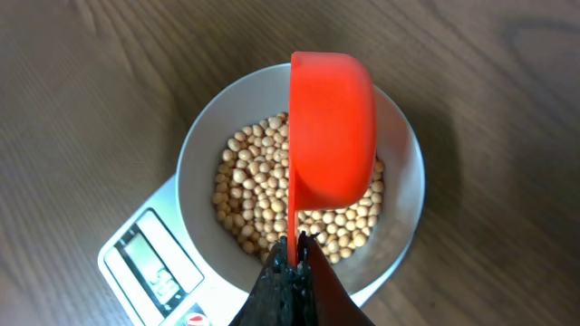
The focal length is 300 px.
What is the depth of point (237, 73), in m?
0.261
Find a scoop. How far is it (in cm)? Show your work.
Location: (331, 107)
Edge pixels: (289, 158), (373, 159)
Apparent span = √((373 - 289)² + (159 - 158)²) = 84 px
Actual span ≈ 2.8 cm
Depth = focal length × actual span / apparent span = 300 × 2.8 / 84 = 10.0 cm
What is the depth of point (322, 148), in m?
0.093
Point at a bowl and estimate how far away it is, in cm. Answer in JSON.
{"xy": [252, 100], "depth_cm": 17.1}
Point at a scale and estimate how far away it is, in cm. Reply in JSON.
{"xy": [172, 292], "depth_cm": 20.0}
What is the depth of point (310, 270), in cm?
7.3
